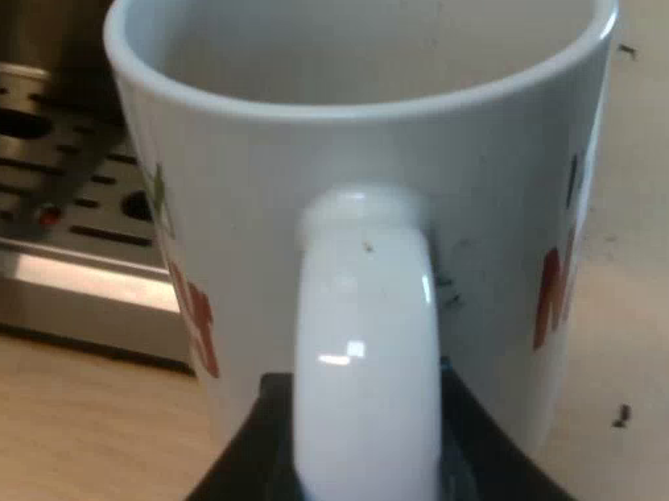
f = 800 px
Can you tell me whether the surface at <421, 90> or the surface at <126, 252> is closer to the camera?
surface at <421, 90>

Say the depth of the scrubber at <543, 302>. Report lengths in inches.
Scrubber not visible.

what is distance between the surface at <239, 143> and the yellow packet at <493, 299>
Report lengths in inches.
No yellow packet in view.

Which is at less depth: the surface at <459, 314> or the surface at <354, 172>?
surface at <354, 172>

